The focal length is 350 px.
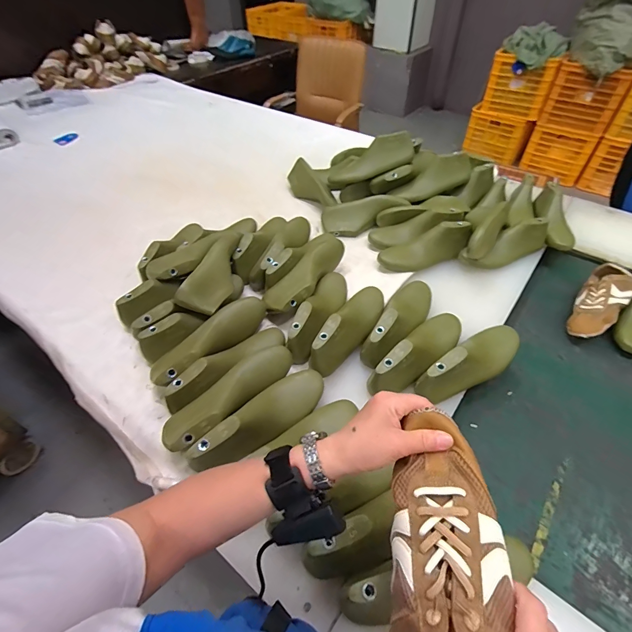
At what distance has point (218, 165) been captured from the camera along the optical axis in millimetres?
1258

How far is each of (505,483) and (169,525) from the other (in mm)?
556

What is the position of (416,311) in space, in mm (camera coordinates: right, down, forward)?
(219, -10, 764)

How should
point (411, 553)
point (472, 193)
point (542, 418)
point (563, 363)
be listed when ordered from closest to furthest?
point (411, 553) → point (542, 418) → point (563, 363) → point (472, 193)

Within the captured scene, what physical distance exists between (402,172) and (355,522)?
35.09 inches

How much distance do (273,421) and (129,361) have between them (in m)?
0.351

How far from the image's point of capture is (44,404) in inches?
58.26

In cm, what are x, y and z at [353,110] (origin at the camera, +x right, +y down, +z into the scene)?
(22.0, -121.6, 207.3)

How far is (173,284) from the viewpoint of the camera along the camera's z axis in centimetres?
77.7

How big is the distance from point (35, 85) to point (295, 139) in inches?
55.05

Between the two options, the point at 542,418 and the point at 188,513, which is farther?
the point at 542,418

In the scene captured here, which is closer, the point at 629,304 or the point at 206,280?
the point at 206,280

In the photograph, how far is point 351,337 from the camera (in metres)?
0.706

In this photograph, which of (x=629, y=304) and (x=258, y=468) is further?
(x=629, y=304)

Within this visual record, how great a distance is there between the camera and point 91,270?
4.153ft

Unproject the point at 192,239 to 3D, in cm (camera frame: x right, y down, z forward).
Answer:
(-31.0, -19.3, 88.2)

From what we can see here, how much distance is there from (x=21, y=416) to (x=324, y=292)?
1.418m

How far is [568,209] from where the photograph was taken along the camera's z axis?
3.590 feet

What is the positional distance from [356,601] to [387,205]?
872mm

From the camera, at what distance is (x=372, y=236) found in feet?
3.154

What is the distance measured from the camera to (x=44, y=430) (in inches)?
57.36

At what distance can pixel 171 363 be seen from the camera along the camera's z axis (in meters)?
0.638

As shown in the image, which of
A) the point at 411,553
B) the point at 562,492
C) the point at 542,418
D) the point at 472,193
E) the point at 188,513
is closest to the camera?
the point at 411,553
